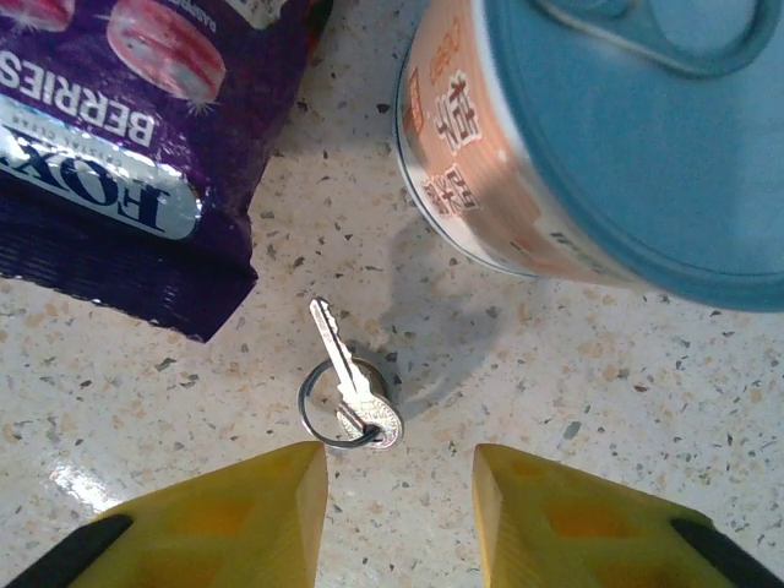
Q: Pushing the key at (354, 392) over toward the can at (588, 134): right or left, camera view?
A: Right.
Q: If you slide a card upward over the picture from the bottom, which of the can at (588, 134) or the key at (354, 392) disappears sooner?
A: The key.
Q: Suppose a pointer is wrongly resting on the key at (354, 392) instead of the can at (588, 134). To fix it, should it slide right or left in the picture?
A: Right.
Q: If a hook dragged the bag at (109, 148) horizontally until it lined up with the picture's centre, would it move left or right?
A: Right.
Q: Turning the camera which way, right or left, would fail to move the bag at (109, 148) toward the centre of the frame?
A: Right.
